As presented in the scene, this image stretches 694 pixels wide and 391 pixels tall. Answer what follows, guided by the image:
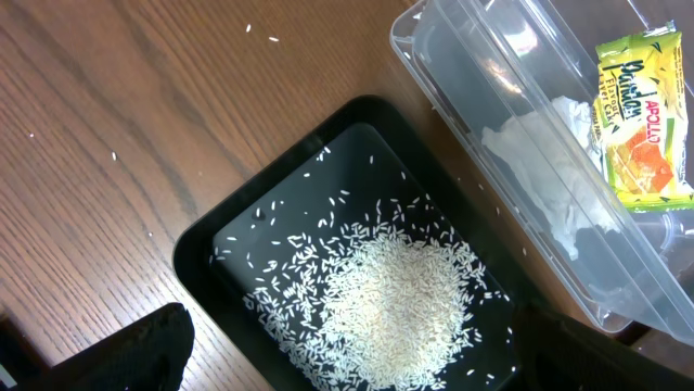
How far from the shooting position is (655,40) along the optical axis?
9.18 inches

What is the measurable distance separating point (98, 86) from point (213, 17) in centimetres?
10.1

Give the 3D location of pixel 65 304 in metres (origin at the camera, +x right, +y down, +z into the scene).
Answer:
(-0.208, 0.079, 0.255)

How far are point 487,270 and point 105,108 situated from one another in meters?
0.327

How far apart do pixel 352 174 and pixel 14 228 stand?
0.820ft

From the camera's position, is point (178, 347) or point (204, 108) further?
point (204, 108)

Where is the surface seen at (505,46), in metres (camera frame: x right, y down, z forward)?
(0.088, -0.085, 0.197)

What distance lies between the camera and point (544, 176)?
248 mm

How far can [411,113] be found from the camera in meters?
0.294

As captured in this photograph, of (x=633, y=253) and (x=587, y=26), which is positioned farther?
(x=587, y=26)

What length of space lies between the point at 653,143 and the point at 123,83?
39.9 cm

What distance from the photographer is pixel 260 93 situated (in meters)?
0.278

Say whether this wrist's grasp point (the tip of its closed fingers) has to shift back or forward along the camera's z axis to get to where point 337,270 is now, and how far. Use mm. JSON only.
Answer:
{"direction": "forward", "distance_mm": 183}

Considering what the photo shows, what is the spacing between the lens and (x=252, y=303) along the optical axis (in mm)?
269

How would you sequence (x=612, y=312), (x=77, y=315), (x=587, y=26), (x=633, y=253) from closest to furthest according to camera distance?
(x=633, y=253)
(x=77, y=315)
(x=612, y=312)
(x=587, y=26)

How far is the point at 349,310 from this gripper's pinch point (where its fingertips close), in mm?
191

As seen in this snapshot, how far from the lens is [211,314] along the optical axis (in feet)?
0.782

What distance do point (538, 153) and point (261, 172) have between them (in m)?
0.193

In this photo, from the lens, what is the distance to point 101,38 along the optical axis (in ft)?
0.866

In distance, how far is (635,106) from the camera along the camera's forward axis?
255 mm

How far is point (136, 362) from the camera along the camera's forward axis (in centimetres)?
7.2

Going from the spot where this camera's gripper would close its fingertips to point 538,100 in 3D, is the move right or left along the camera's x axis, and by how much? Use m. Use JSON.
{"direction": "right", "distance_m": 0.109}

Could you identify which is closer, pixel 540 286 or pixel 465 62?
pixel 465 62

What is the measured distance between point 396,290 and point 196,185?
17.7 cm

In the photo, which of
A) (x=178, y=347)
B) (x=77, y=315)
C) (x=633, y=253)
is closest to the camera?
(x=178, y=347)

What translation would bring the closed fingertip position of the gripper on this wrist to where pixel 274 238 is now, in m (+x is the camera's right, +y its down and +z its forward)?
(-0.057, -0.001, 0.178)

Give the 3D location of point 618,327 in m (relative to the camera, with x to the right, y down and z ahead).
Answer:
(0.236, 0.115, 0.306)
